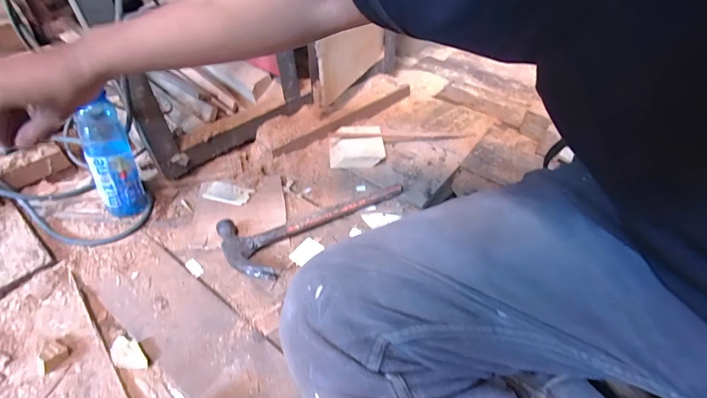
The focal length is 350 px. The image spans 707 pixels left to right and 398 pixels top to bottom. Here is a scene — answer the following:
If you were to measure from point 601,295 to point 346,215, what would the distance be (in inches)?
15.41

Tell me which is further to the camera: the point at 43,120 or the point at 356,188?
the point at 356,188

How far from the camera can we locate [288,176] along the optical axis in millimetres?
688

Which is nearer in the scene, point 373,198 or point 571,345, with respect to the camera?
point 571,345

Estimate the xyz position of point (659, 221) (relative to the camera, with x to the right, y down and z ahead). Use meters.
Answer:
(0.226, 0.017, 0.262)

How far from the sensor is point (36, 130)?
13.92 inches

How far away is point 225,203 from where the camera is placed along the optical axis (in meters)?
0.627

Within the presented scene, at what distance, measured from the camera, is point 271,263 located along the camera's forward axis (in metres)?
0.536

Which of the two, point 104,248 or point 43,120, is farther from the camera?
point 104,248

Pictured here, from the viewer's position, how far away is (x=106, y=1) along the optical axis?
44.6 cm

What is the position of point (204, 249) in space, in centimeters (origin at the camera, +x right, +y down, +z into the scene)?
(-23.4, 7.9, 55.5)

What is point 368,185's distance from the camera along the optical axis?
0.670m

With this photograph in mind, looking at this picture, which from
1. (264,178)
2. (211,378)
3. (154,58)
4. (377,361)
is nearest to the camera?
(377,361)

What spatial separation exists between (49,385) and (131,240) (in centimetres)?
20.9

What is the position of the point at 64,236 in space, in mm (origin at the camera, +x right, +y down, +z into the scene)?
(-455, 59, 557)

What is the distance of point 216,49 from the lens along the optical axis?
333 millimetres

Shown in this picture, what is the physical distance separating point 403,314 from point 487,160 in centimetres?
55.0

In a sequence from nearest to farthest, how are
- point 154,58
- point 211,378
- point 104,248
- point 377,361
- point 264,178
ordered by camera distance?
1. point 377,361
2. point 154,58
3. point 211,378
4. point 104,248
5. point 264,178

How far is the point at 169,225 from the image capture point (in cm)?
59.1

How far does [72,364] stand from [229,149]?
15.76 inches

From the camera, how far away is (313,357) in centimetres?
26.4

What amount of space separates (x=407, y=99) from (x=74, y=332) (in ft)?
2.604

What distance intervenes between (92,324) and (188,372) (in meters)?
0.153
